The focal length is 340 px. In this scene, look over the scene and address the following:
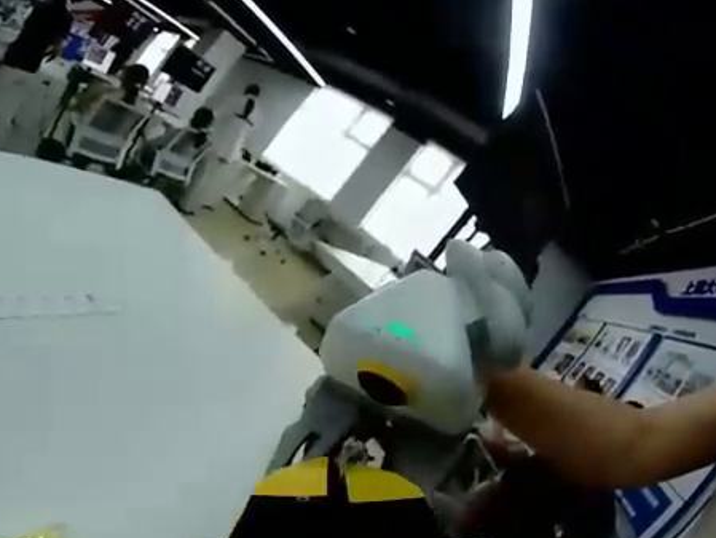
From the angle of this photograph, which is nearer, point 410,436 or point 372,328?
point 372,328

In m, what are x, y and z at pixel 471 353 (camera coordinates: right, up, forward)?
(0.042, -0.030, 0.117)

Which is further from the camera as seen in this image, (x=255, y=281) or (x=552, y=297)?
(x=552, y=297)

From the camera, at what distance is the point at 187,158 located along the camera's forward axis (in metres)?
2.740

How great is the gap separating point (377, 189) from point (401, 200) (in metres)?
0.401

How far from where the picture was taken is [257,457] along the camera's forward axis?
0.396m

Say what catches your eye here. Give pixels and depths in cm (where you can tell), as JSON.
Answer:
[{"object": "table", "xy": [61, 399], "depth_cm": 24.1}, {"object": "forearm", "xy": [619, 431]}]

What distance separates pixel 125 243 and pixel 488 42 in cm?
325.7

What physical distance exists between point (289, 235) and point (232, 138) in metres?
1.789

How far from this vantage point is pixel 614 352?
7.437 ft

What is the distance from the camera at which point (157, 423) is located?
1.067ft

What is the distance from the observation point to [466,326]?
0.120 meters

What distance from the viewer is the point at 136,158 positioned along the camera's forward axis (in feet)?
8.485

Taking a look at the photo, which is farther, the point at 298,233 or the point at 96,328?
the point at 298,233

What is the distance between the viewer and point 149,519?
21.1 cm

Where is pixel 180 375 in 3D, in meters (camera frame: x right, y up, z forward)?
(-0.260, -0.153, 0.430)

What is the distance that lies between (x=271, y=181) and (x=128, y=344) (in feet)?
14.894

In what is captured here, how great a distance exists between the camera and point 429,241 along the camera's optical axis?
4.864 meters
